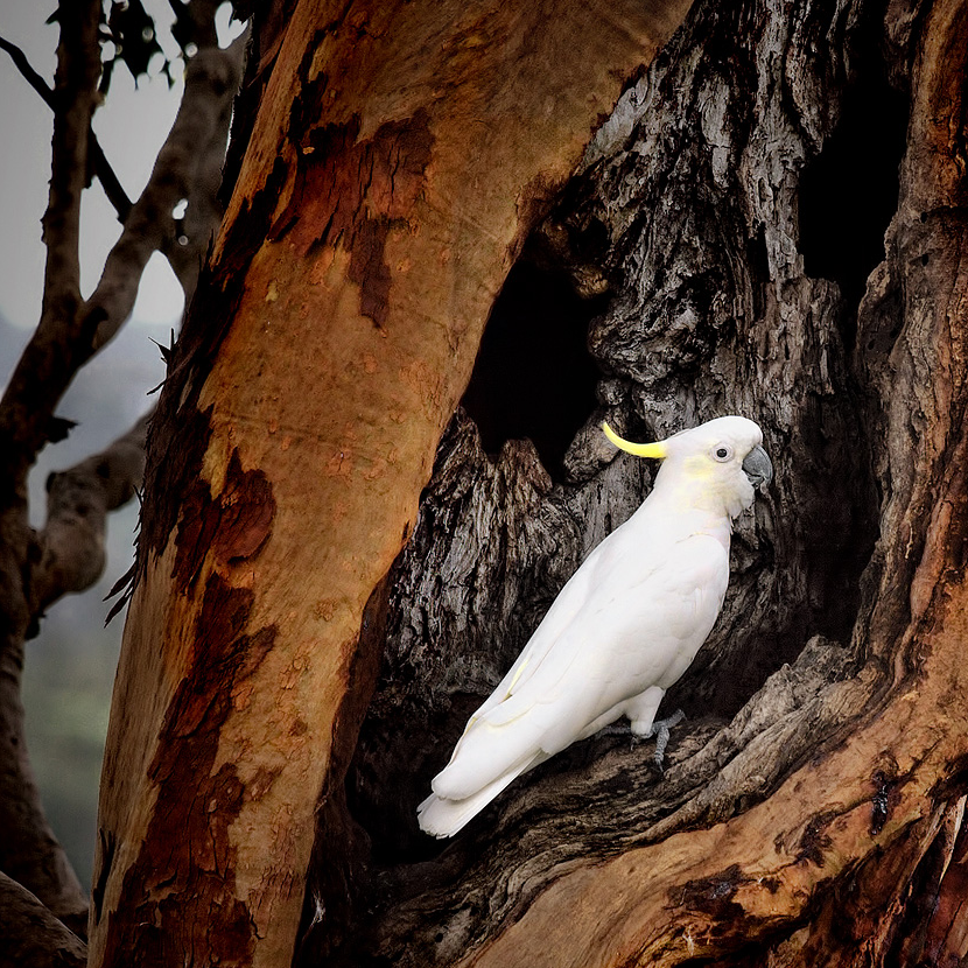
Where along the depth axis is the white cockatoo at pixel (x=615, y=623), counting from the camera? 1.42m.
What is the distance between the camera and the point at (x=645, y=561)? 1.46m.
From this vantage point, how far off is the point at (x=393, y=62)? 1.31m.
